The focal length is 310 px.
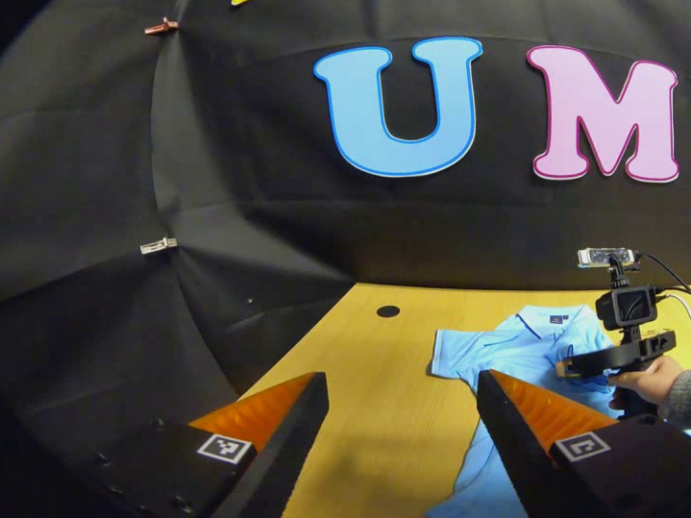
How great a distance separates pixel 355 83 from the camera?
1.691ft

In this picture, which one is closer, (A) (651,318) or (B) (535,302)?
(A) (651,318)

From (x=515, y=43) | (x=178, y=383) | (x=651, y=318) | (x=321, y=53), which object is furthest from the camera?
(x=178, y=383)

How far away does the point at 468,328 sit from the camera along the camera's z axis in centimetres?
58.7

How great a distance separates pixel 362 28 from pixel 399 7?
3.64 inches

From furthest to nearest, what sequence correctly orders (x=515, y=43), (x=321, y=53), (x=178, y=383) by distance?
1. (x=178, y=383)
2. (x=321, y=53)
3. (x=515, y=43)

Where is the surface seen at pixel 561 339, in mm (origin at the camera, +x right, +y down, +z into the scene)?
(389, 182, 450)

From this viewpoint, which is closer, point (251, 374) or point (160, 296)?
point (160, 296)

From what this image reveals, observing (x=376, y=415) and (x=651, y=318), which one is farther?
(x=376, y=415)

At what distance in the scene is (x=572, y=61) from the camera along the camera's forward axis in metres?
0.33

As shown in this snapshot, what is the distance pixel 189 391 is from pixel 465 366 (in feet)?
2.29

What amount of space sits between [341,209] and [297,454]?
2.044 feet

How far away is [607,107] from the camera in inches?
13.57

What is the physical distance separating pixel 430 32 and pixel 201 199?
0.66 m

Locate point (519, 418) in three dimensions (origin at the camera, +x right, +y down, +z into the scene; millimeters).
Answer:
(63, 73, 90)

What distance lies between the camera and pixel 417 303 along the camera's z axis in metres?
0.73

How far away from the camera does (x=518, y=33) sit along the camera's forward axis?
350 millimetres

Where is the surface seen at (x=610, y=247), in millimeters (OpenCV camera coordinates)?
(568, -16, 484)

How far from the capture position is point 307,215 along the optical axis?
2.351 ft

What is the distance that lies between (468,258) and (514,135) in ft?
1.06

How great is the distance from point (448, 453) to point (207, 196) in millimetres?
764

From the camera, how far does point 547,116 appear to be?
16.38 inches

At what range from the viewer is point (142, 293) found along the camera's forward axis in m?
0.60
